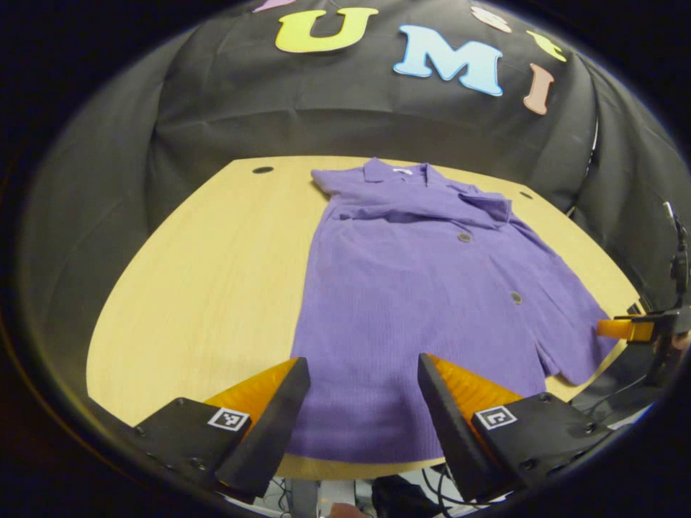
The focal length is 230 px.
(1) Judging from the image, how far is the light wood bench at pixel x=207, y=288 from pixel x=440, y=227?
Solution: approx. 367mm
(2) Check if the light wood bench at pixel x=207, y=288 is closer to camera than pixel x=382, y=92. True or false?
Solution: true
(3) Estimate the distance between the camera and pixel x=540, y=281.
Solution: approx. 273mm
(4) Hey, which is nearer the camera, pixel x=258, y=357 or pixel x=175, y=288?
Solution: pixel x=258, y=357
(5) What depth does the camera see pixel x=440, y=227 at?
Solution: approx. 364mm
